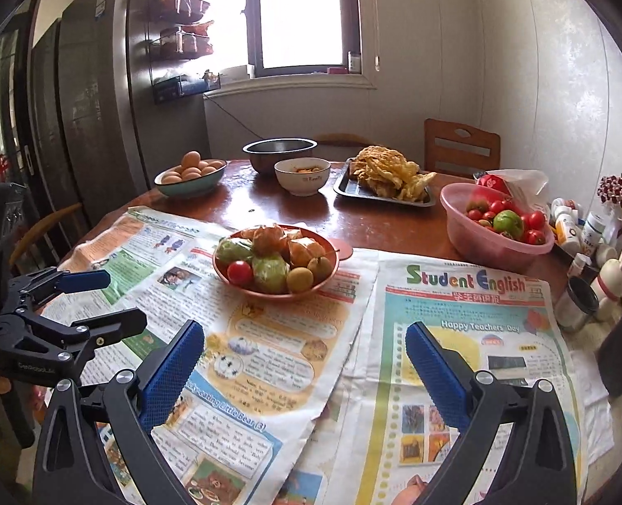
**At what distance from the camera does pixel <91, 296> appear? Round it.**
0.26 m

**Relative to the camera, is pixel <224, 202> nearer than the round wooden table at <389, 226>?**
no

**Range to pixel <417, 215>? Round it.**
0.44 m

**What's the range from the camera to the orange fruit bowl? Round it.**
0.24 m

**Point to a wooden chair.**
<461, 147>

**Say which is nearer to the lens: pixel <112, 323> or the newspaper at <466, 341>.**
pixel <112, 323>

